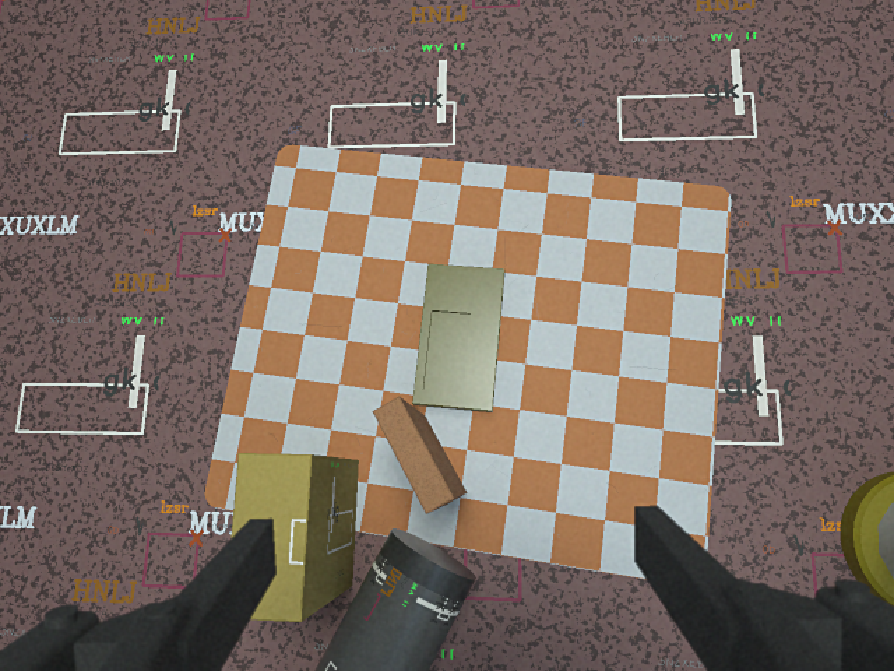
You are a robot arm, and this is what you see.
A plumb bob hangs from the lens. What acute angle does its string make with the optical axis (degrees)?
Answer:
13°
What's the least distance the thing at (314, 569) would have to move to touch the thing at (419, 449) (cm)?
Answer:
4 centimeters
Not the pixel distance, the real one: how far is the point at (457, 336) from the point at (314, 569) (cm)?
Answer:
19 centimeters
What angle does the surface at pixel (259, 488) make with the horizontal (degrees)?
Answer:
0°
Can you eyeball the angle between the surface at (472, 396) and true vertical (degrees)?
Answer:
90°
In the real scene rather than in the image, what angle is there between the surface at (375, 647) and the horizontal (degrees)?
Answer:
6°
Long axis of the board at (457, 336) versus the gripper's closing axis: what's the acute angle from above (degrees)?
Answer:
82°
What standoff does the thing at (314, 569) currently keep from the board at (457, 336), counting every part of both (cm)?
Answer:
6 centimeters
